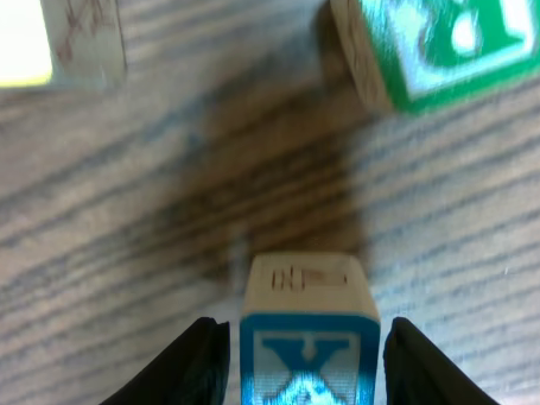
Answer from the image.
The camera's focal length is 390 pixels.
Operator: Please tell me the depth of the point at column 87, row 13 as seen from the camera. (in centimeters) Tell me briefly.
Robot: Close to 8 cm.
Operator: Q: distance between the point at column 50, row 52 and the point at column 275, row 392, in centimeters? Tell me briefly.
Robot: ~8 cm
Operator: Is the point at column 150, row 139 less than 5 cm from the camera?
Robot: no
